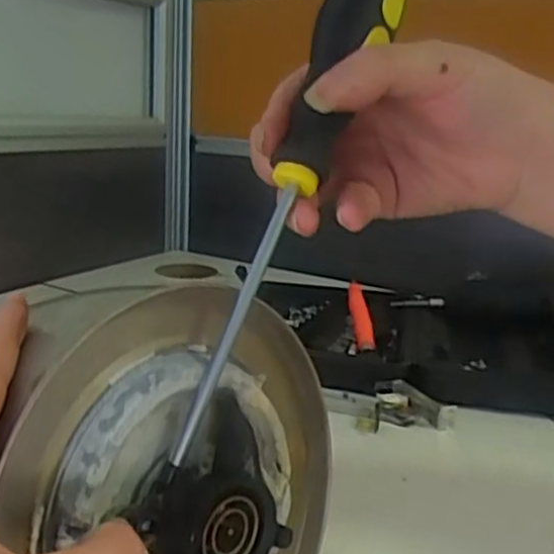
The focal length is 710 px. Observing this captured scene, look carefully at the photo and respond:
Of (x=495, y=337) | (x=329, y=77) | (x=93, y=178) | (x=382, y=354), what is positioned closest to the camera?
(x=329, y=77)

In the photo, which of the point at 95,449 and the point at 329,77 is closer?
the point at 95,449

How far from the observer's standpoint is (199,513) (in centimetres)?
22.5

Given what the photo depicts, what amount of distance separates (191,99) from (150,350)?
0.86m

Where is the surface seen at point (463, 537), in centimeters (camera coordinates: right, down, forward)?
(9.9, 13.8, 38.5)

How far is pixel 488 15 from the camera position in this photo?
0.79 meters

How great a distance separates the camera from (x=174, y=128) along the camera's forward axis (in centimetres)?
98.0

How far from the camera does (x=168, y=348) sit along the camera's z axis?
0.808 feet

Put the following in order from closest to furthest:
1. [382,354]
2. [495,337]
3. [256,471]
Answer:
[256,471] → [382,354] → [495,337]

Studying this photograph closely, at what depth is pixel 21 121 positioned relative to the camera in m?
0.76

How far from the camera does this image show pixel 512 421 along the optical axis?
0.53 meters

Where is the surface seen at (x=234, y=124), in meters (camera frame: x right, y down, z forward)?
(-0.065, -0.229, 1.063)

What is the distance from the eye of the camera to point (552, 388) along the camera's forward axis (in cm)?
53.7

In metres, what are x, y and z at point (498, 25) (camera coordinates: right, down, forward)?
(0.247, -0.280, 0.795)

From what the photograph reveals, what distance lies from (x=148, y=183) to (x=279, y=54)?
24.8 cm

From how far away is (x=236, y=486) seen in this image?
23.5cm

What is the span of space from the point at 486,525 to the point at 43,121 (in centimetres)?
62.7

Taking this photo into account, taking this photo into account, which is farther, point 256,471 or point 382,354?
point 382,354

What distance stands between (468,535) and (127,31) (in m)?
0.73

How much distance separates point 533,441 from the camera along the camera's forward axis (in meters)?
0.50

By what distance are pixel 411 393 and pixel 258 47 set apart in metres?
0.58

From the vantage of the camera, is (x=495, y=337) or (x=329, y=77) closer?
(x=329, y=77)

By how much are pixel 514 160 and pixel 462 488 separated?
23.4 cm
